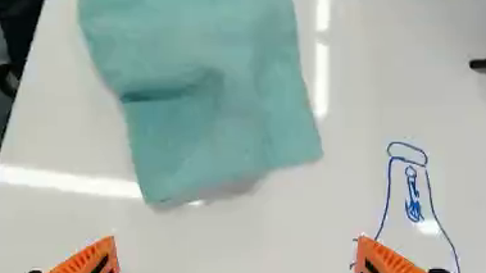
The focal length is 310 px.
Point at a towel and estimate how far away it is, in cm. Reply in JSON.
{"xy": [201, 68], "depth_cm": 24.1}
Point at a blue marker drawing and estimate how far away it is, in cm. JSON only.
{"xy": [414, 196], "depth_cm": 28.9}
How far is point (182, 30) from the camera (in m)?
0.263
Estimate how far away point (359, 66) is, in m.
0.318
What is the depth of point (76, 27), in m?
0.274
